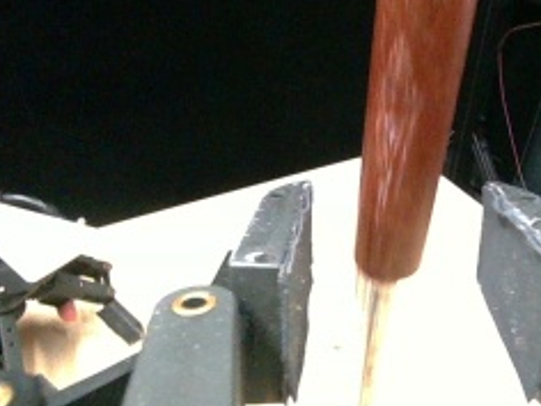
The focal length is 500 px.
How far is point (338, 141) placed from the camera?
1.438 metres

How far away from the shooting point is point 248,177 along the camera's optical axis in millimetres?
1388

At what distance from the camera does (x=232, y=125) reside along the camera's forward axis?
1.276 metres

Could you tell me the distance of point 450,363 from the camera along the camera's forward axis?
16.48 inches

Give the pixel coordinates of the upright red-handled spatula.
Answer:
[420, 90]

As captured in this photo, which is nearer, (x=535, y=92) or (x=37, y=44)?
(x=37, y=44)

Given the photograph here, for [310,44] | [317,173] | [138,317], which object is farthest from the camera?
[310,44]

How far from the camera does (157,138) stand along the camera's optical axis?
4.004 feet

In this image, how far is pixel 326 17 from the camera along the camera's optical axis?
3.944ft

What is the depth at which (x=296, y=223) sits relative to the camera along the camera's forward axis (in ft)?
0.270

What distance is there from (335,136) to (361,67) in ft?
0.694

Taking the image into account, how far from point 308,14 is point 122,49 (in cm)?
42.9

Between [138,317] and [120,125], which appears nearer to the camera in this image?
[138,317]

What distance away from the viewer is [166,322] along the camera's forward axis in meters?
0.066

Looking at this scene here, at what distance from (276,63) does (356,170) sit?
0.640 m

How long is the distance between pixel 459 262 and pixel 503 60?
112.8 cm

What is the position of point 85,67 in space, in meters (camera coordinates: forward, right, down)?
(1.075, -0.370, -0.278)

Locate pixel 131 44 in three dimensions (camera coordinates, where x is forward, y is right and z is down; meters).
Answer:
(1.079, -0.283, -0.330)
